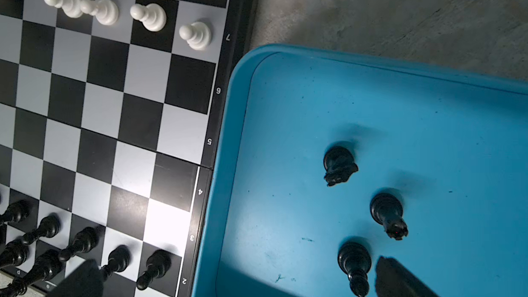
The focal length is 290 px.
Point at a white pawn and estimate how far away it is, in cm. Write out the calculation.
Pixel: (150, 14)
Endpoints: (136, 3), (164, 26)
Size in the image = sqrt((164 - 136)**2 + (26 - 3)**2) = 36 px
True size ~ 2.2 cm
Depth = focal length * true size / size in the image = 290 * 2.2 / 36 = 17.7 cm
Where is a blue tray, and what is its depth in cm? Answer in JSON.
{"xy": [505, 161], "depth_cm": 15.8}
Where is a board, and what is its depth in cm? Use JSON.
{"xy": [76, 110], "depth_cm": 21.2}
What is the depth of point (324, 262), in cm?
18.9
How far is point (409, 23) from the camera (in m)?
0.166
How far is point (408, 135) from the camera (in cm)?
16.9
